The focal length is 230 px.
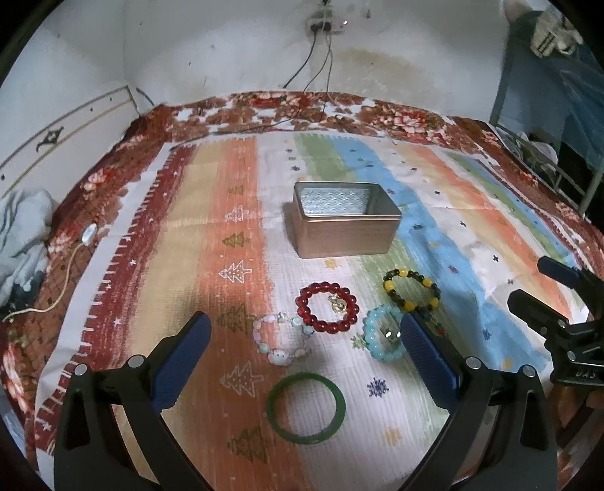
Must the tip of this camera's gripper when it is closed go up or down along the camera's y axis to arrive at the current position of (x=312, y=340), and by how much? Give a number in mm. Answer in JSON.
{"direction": "down", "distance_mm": 64}

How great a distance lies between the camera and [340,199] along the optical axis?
373 mm

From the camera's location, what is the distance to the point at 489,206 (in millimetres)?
507

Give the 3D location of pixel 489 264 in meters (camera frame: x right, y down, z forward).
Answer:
(0.342, 0.027, 0.333)

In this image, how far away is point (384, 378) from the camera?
20.7cm

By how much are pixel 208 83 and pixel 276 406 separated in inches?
47.79

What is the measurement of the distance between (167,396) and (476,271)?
0.431 metres

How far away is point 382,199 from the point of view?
349mm

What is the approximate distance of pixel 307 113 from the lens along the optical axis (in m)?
0.833

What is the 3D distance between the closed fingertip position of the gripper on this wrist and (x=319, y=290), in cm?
15.3

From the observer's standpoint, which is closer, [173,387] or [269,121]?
[173,387]

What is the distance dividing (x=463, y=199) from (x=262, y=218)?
0.507 meters

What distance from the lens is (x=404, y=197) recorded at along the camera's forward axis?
461 millimetres

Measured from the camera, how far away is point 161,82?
0.745m

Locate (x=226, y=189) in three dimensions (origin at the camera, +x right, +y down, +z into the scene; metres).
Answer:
(-0.159, -0.120, 0.433)

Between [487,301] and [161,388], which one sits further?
[487,301]

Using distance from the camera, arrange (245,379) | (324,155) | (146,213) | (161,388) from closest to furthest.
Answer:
(161,388), (245,379), (146,213), (324,155)

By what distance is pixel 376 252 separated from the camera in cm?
33.8

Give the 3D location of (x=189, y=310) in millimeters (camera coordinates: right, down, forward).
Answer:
(-137, 71, 242)

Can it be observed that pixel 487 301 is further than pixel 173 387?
Yes

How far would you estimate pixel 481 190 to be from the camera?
1.885 feet

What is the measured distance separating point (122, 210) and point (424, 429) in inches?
24.03

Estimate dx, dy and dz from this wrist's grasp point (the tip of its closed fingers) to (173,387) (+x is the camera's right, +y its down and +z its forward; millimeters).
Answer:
(-48, 15, -68)

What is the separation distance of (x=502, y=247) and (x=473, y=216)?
10.8 cm

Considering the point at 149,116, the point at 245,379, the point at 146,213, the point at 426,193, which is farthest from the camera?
the point at 149,116

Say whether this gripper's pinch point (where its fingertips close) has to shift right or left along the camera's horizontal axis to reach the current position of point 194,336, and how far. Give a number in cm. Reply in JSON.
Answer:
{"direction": "left", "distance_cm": 4.8}

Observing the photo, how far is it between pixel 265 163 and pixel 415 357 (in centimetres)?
52.1
